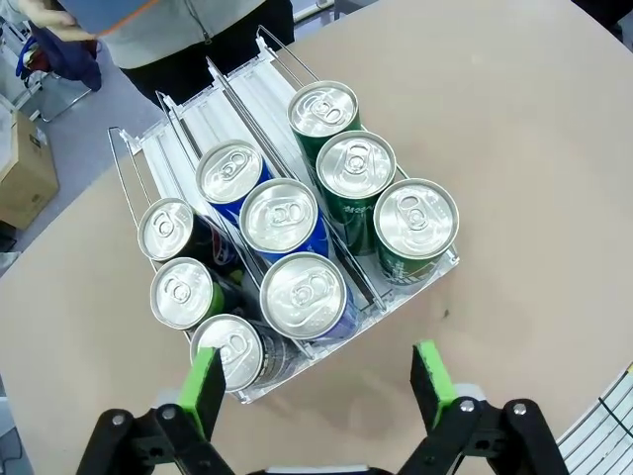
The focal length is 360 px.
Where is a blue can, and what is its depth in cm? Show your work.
Pixel: (231, 168)
Edges: (209, 202), (259, 152)
Apparent span = √((259 − 209)² + (202 − 152)²) = 71 px
Physical span ≈ 4.9 cm
Distance = focal length × physical span ÷ apparent span = 360 × 4.9 ÷ 71 = 24.8 cm
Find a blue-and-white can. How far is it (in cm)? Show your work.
Pixel: (307, 301)
Edges: (260, 296), (352, 296)
Apparent span = 352 − 260 = 92 px
Physical span ≈ 5.5 cm
Distance = focal length × physical span ÷ apparent span = 360 × 5.5 ÷ 92 = 21.5 cm
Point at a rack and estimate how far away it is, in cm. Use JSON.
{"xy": [244, 104], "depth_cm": 42.9}
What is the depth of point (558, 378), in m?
0.28
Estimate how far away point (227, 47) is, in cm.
53.9
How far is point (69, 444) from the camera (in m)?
0.34
